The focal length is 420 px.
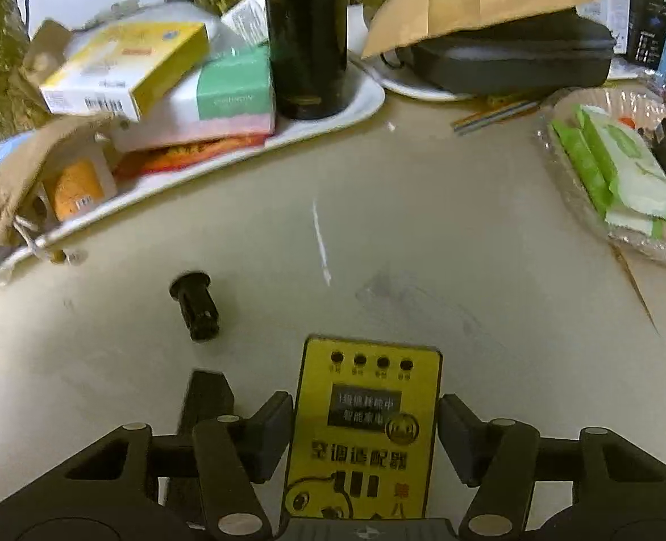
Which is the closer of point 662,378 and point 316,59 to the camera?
point 662,378

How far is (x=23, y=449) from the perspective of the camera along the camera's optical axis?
0.613ft

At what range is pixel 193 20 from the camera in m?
0.314

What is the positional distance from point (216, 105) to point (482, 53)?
0.212 m

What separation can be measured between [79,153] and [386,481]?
281 mm

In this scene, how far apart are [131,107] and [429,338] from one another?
0.807 ft

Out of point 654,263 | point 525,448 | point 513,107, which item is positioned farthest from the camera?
point 513,107

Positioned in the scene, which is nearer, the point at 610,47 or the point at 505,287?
the point at 505,287

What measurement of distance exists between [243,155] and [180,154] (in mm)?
64

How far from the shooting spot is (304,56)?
307 millimetres

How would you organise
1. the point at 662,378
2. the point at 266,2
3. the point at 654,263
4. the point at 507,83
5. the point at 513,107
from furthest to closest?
the point at 513,107 > the point at 507,83 > the point at 266,2 > the point at 654,263 > the point at 662,378

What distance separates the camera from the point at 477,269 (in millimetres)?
244

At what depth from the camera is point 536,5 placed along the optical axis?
0.241 meters

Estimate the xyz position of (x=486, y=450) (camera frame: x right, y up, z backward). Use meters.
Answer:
(0.034, -0.040, -0.085)

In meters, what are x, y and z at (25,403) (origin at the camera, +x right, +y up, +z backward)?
(-0.196, -0.078, -0.206)

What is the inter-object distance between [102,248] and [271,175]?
138 millimetres

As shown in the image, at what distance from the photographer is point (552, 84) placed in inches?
12.70

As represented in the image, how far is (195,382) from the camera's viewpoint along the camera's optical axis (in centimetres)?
17.5

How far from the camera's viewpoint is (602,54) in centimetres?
30.6

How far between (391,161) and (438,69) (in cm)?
9.8

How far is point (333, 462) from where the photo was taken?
118mm

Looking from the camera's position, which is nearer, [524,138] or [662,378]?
[662,378]

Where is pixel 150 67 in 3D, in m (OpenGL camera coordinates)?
(-0.132, 0.145, -0.259)
